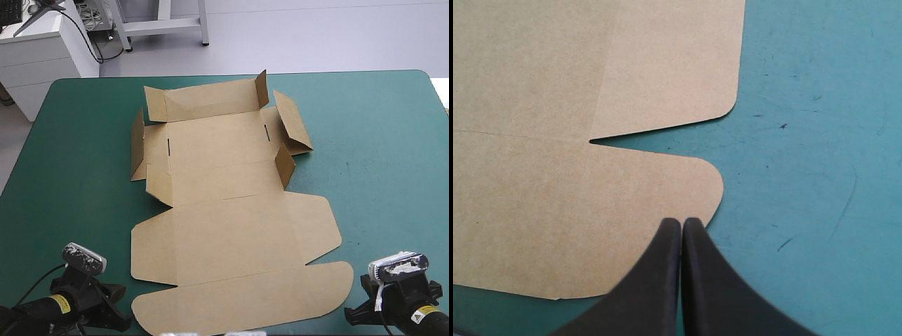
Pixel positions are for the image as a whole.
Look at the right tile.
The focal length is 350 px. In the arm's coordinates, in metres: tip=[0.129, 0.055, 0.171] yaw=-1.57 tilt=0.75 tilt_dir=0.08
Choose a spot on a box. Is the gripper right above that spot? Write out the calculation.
Box: at (580, 196)
Going straight down, the gripper lands at: (687, 262)
Error right in the image ≈ -0.071 m
Error up in the image ≈ 0.040 m
Image right, in the arm's axes = (cos(yaw), sin(yaw)) = (cos(-1.57), sin(-1.57)) = (0.001, -1.000)
Image up, in the arm's axes = (-sin(yaw), cos(yaw)) = (1.000, 0.001)
Move = error right × image right + error up × image up = -0.071 × (0.001, -1.000) + 0.040 × (1.000, 0.001) = (0.040, 0.071) m
Target = tip + move = (0.129, 0.055) + (0.040, 0.071) = (0.169, 0.126) m
Length of the move = √(0.040² + 0.071²) = 0.081 m
Lined up (within 0.02 m)? 0.081 ≥ 0.02, so no
